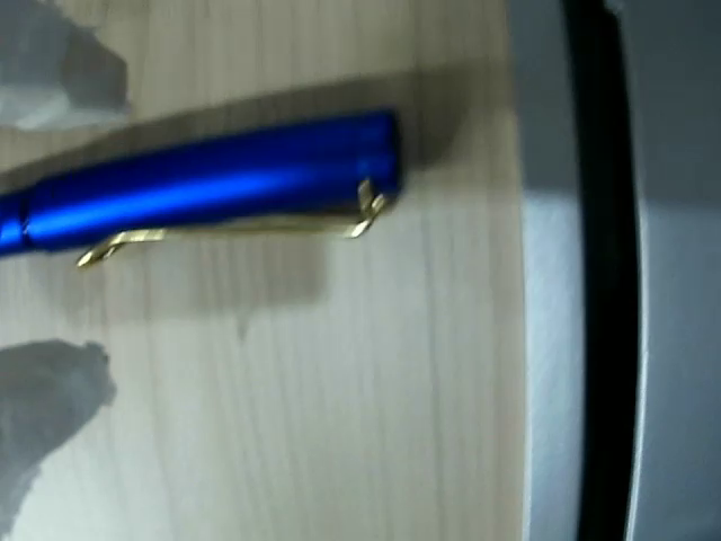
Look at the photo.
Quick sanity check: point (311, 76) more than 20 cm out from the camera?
no
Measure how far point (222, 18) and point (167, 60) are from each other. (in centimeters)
1.1
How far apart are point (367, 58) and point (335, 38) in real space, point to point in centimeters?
0.6
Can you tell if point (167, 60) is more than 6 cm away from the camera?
yes
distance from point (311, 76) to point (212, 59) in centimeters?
1.6
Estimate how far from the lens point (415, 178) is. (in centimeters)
9.4
